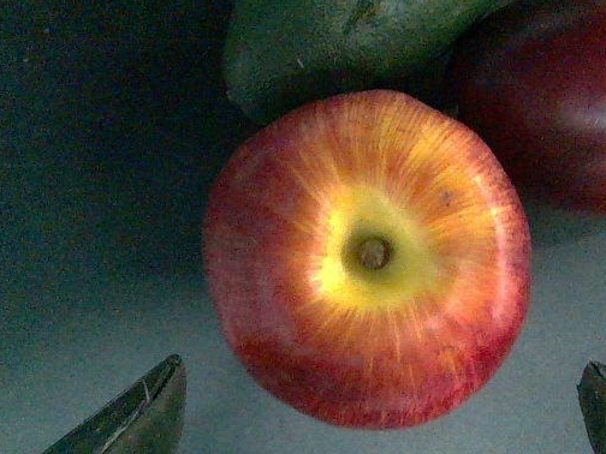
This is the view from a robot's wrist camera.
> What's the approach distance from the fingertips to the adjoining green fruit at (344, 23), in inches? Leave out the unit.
2.1
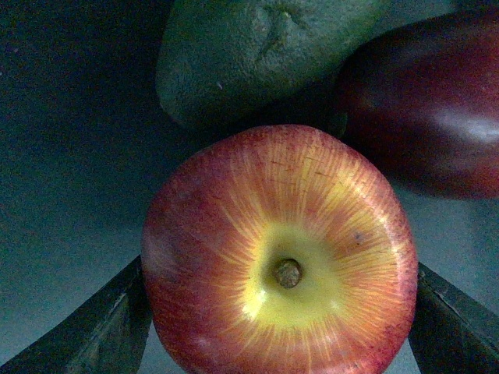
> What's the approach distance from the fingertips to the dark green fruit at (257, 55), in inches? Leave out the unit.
1.0
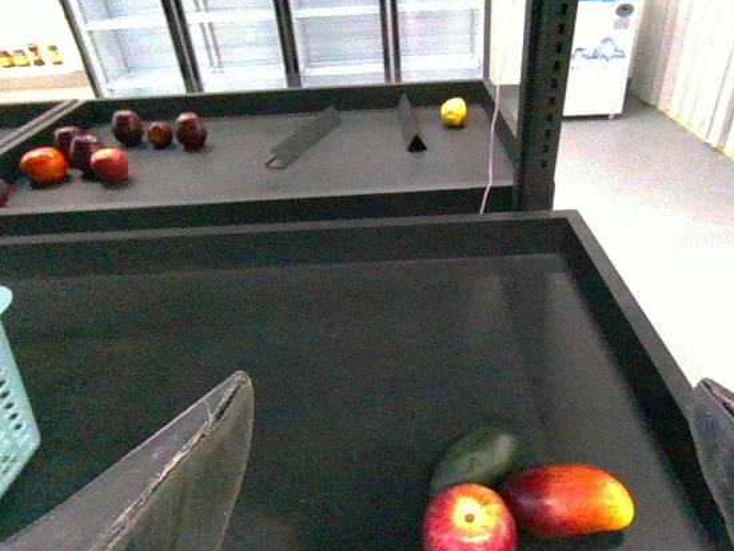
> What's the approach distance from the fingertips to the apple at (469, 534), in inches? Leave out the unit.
7.4
